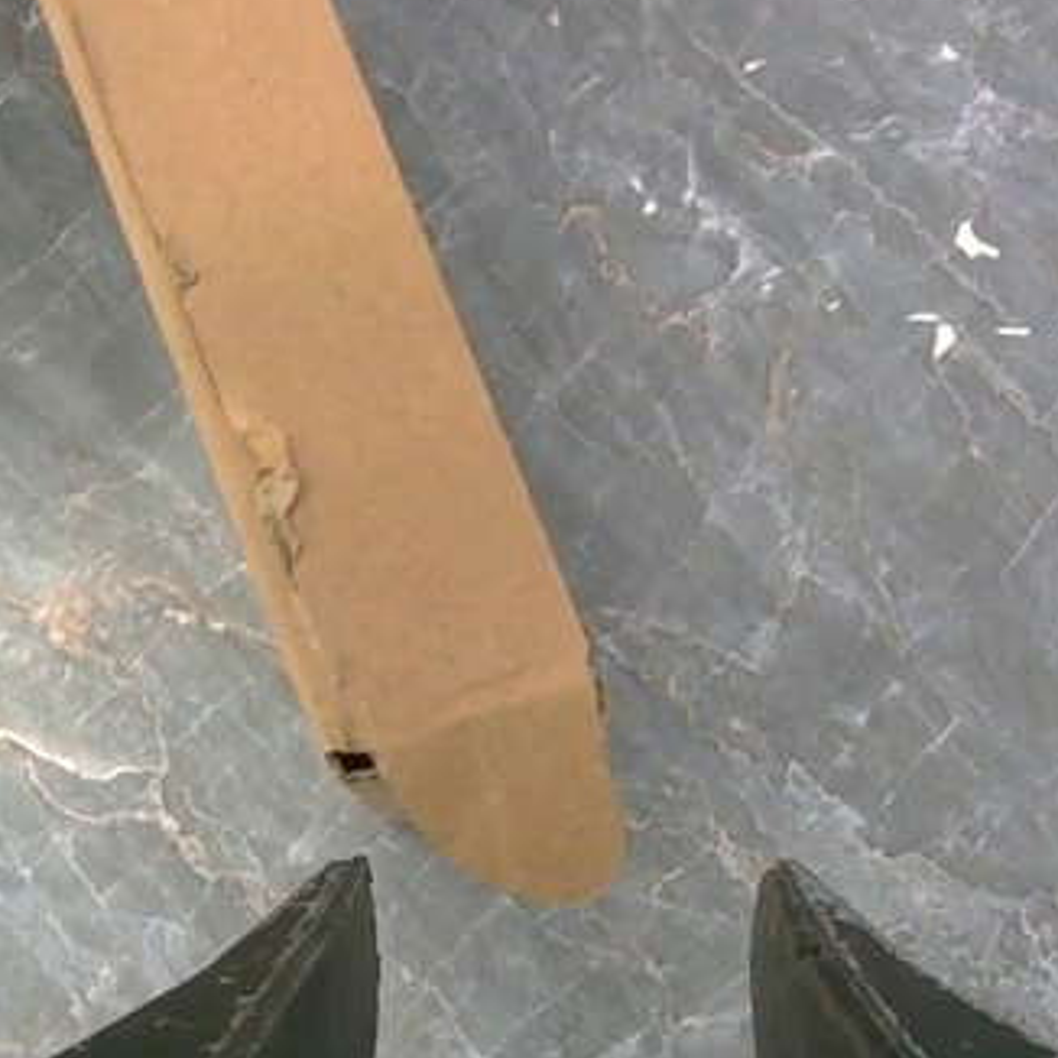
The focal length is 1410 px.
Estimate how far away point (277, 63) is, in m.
0.149
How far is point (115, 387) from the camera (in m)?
0.283
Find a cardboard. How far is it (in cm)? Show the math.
Pixel: (407, 579)
Endpoints: (211, 461), (471, 357)
Apparent size = √((471 − 211)² + (461 − 357)²) = 280 px
Actual size ≈ 3.0 cm
Depth = focal length × actual size ÷ apparent size = 1410 × 3.0 ÷ 280 = 15.1 cm
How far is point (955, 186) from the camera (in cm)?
32.1
